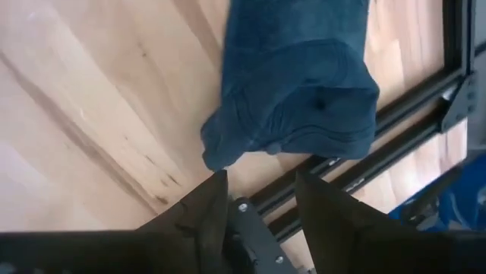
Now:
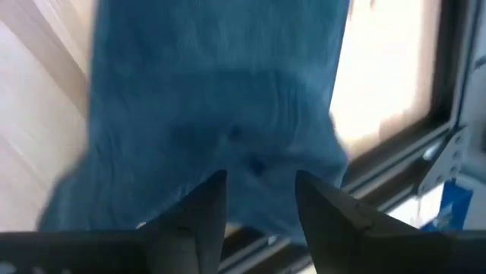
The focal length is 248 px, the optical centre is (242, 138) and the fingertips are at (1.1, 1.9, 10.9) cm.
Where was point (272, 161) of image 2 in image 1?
[331, 97]
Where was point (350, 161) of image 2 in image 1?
[380, 107]
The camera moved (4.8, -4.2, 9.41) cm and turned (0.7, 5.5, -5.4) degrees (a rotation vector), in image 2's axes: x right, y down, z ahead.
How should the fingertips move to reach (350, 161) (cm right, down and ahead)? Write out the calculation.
Same point in image 1: (380, 107)
Lens distortion: small
With the camera's turn undone = (380, 107) rotated by (-0.7, -5.5, 5.4) degrees = (352, 123)
Parallax in y = 123 - 161 = -38 px
Pixels from centre = 123 - 138 = -15 px
Depth = (focal length · move down - pixels from centre · move ahead) / parallax = (248 · (-4.2) - (-15) · 9.41) / (-38) = (-1041.6 - (-141.15)) / (-38) = -900.45 / (-38) = 23.7 cm
Right of the camera = (x - centre x) · depth / focal length = (350 - 242) · 23.7 / 248 = 10.3 cm
Down from the camera = (y - centre y) · depth / focal length = (161 - 138) · 23.7 / 248 = 2.2 cm
From the fingertips = (right, down, depth) - fingertips = (10.3, 2.2, 23.7) - (1.1, 1.9, 10.9) = (9.2, 0.3, 12.8) cm
Is that point where the fingertips would close? no
